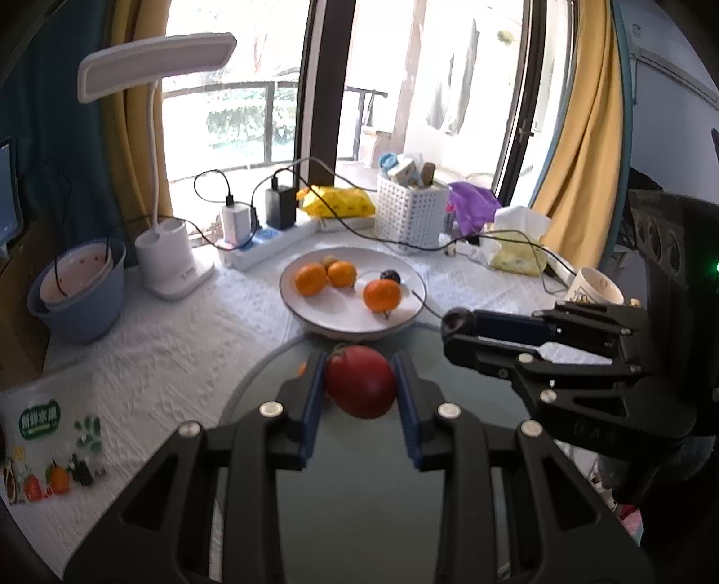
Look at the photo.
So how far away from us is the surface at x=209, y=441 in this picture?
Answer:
65 millimetres
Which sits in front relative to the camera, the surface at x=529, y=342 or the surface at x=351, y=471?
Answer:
The surface at x=529, y=342
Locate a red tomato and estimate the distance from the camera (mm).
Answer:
x=362, y=387, 100 millimetres
